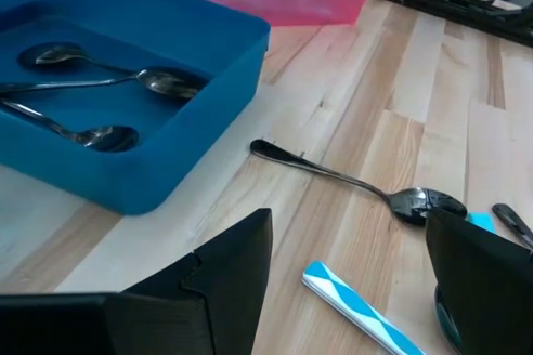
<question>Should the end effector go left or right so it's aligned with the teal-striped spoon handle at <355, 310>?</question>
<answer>right</answer>
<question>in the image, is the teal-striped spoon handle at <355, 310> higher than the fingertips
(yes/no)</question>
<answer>No.</answer>
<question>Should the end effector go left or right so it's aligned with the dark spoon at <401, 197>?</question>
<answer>right</answer>
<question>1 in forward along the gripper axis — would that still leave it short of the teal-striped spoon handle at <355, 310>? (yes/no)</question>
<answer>yes</answer>
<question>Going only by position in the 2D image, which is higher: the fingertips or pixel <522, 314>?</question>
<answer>In the 2D image, the fingertips appear higher than pixel <522, 314>.</answer>
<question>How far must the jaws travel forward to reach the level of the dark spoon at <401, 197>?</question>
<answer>146 mm from the fingertips.</answer>
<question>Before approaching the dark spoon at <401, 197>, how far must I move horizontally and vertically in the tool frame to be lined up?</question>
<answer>The in-plane displacement from the gripper axis to the dark spoon at <401, 197> amounts to 53 mm to the right and 60 mm down.</answer>
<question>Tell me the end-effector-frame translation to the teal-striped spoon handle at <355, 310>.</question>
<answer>You'd move 11 mm to the right, 91 mm down and 62 mm forward.</answer>
